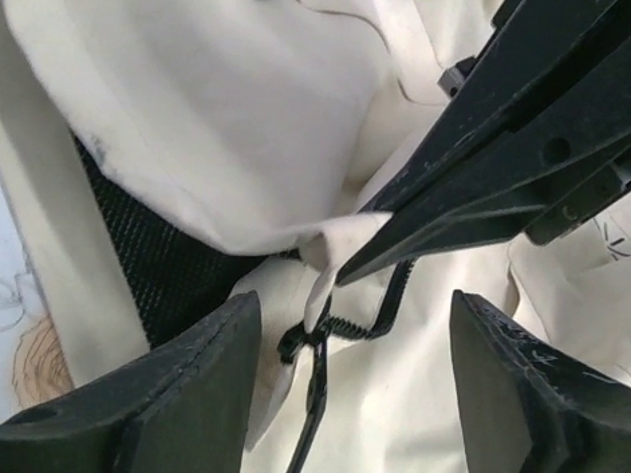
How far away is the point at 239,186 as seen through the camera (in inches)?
8.89

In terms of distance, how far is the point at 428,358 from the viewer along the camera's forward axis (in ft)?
0.926

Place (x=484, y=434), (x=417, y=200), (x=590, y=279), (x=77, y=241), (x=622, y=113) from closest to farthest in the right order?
1. (x=484, y=434)
2. (x=622, y=113)
3. (x=417, y=200)
4. (x=77, y=241)
5. (x=590, y=279)

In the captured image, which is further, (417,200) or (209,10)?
(209,10)

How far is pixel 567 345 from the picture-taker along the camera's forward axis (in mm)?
354

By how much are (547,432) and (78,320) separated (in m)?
0.162

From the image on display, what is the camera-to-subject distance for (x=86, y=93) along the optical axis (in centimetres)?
19.2

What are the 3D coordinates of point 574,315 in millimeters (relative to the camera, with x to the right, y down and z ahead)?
(175, 53, 375)

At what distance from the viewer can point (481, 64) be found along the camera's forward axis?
16.1 cm

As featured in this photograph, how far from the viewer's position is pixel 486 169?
0.537 ft

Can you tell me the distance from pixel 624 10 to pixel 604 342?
0.254 m

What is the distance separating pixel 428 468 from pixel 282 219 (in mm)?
128

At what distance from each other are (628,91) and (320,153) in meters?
0.146

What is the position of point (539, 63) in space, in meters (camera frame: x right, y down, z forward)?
(0.061, -0.047, 0.151)

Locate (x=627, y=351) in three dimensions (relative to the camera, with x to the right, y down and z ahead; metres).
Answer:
(0.183, 0.068, 0.322)

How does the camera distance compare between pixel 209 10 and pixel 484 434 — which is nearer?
pixel 484 434

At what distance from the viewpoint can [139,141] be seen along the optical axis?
0.197 metres

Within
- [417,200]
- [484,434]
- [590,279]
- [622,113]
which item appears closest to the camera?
[484,434]

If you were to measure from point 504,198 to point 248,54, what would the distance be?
139mm

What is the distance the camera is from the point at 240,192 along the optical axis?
22.4cm

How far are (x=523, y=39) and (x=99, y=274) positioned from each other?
6.06 inches

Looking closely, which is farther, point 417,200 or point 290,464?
point 290,464

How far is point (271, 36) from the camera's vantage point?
0.280 m
